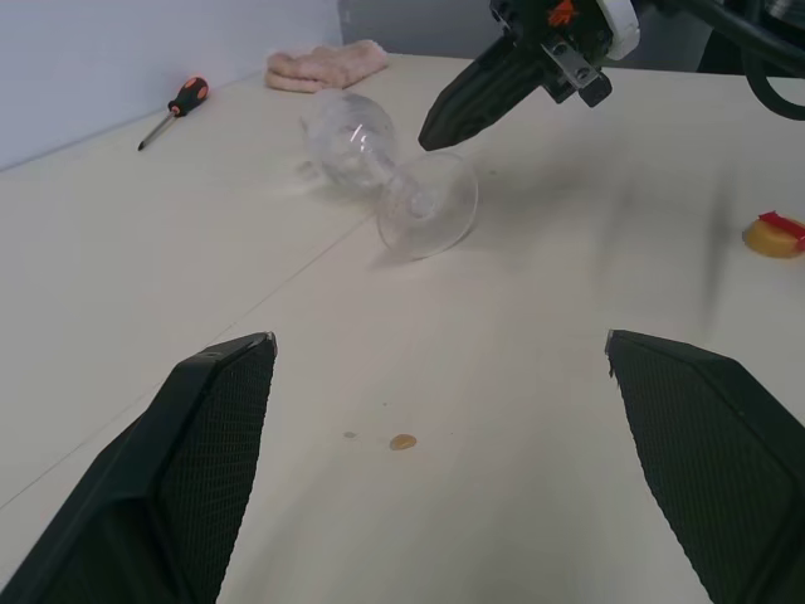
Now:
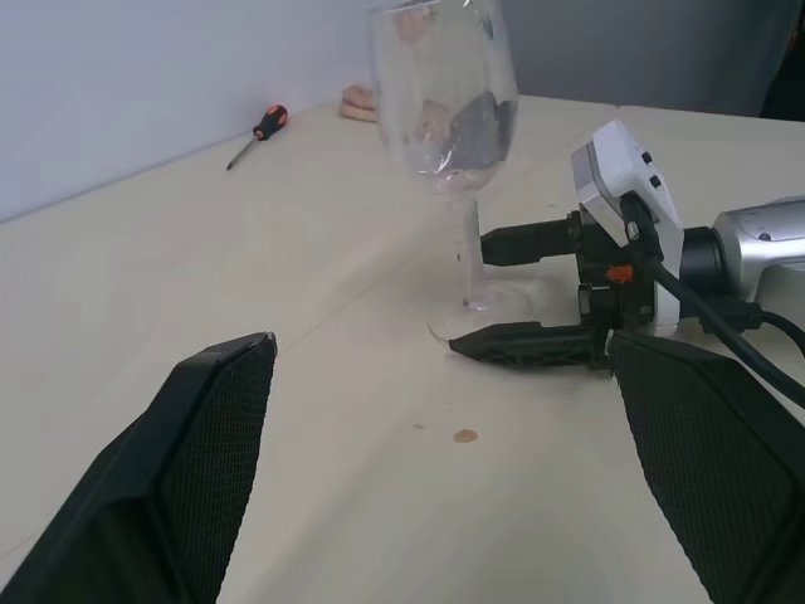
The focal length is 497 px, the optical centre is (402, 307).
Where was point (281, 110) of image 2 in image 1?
[200, 82]
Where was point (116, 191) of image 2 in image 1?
[7, 182]
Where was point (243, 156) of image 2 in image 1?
[157, 135]
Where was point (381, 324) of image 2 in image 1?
[308, 315]
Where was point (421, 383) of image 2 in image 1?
[353, 382]
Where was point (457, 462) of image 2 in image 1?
[394, 474]
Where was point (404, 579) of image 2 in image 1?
out of view
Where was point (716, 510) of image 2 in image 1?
on the gripper
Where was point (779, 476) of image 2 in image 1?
on the gripper
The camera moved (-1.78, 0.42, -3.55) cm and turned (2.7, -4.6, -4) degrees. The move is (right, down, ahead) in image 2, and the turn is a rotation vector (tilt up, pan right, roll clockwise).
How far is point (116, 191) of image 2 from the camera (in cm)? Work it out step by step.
In image 1: (7, 182)
Lens distortion: too large to triangulate
Depth ≈ 53.8 cm
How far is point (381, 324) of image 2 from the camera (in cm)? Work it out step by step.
In image 1: (308, 315)
Lens distortion: small
Without the rotation = (308, 315) rotated by (-2.7, 4.6, 4) degrees = (348, 333)
Disparity in x = 348 - 381 = -33 px
Pixels from centre = 348 - 402 = -54 px
Depth = (focal length × move right - pixels from centre × move ahead) / disparity = (497 × (-1.78) - (-54) × (-3.55)) / (-33) = (-884.66 - 191.7) / (-33) = -1076.36 / (-33) = 32.6 cm
